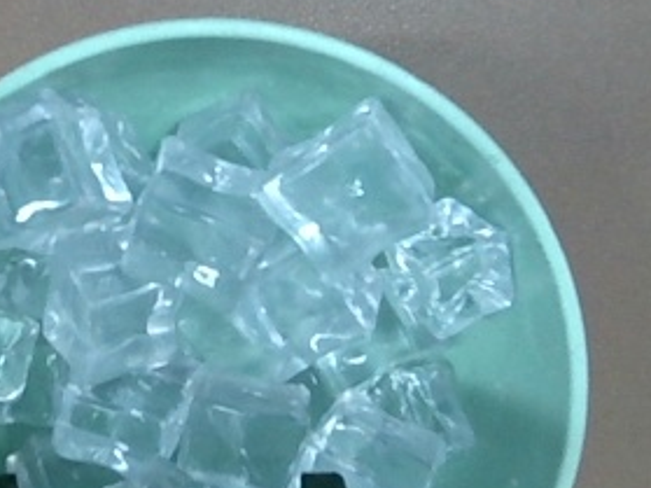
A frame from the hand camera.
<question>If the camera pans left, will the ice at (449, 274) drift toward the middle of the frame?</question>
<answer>no</answer>
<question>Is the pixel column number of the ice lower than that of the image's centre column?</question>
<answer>no</answer>
